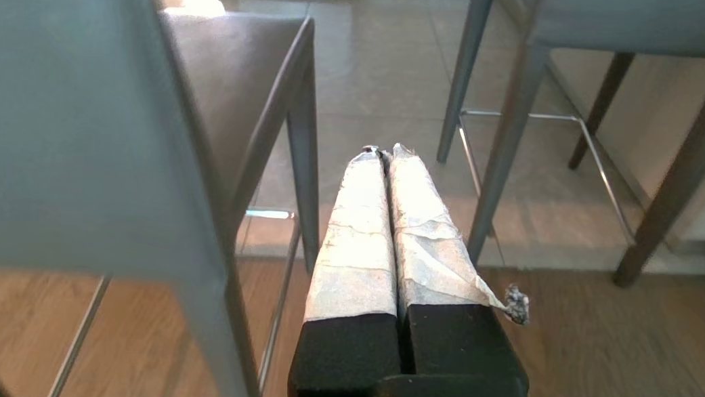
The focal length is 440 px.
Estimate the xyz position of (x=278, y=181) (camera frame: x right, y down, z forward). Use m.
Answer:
(-0.200, -0.047, 1.178)

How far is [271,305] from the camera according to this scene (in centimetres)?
90.5

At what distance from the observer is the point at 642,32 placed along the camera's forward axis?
24.29 inches

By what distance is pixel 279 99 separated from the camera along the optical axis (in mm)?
439

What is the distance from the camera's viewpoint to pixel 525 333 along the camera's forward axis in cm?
88.4

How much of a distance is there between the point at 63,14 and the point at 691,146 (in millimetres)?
900

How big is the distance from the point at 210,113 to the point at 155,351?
0.610 m

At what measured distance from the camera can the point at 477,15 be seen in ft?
3.211

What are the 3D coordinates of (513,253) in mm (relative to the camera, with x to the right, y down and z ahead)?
(370, 125, 1029)

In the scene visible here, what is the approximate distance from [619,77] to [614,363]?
26.02 inches

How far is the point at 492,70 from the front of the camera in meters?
1.704

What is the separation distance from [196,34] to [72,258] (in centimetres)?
32.0

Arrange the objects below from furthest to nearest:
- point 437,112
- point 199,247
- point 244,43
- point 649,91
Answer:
point 437,112 > point 649,91 > point 244,43 > point 199,247

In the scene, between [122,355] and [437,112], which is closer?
[122,355]

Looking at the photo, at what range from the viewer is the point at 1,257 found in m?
0.301

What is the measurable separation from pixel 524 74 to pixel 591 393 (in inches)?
22.69

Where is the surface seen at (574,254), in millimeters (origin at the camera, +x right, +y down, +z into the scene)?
(515, 129, 1033)

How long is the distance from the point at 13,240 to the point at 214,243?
135 millimetres

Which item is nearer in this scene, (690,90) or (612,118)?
(690,90)

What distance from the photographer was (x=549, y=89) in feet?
5.281

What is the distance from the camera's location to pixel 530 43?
0.643 metres

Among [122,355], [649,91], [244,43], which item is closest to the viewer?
[244,43]

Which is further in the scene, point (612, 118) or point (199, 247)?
point (612, 118)
